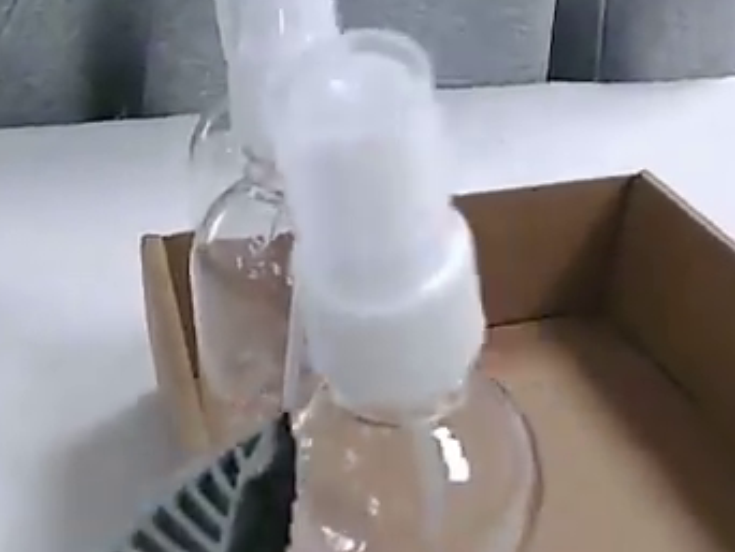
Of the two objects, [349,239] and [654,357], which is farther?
[654,357]

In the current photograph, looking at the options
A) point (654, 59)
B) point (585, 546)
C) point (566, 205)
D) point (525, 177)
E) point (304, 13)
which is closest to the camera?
point (304, 13)

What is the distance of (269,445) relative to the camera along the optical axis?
0.105m

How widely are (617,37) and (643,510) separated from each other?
30.9 cm

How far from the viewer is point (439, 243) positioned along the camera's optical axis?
9.1cm

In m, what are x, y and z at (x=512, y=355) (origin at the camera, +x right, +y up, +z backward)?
(0.046, -0.025, -0.307)

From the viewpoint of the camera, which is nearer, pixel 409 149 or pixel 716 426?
pixel 409 149

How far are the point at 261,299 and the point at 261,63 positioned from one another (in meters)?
0.045

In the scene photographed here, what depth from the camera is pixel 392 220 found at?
86 millimetres

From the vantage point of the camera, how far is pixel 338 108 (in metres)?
0.081

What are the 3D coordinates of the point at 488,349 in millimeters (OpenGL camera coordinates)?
(39, -23, -309)

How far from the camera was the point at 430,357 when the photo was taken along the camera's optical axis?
0.097 metres

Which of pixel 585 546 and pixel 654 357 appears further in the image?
pixel 654 357

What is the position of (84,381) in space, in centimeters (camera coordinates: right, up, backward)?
(-8.5, -3.1, -29.3)

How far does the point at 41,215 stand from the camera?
1.212ft

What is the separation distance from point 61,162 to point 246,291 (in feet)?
0.808

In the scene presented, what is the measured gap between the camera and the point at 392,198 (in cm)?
8.5

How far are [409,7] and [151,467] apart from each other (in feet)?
0.841

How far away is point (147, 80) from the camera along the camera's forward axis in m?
0.434

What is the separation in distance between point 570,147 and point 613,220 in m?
0.135

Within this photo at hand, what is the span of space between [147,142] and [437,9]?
145 mm

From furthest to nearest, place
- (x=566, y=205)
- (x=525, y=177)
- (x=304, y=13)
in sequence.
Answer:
(x=525, y=177) → (x=566, y=205) → (x=304, y=13)

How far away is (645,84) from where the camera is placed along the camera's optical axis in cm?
50.4
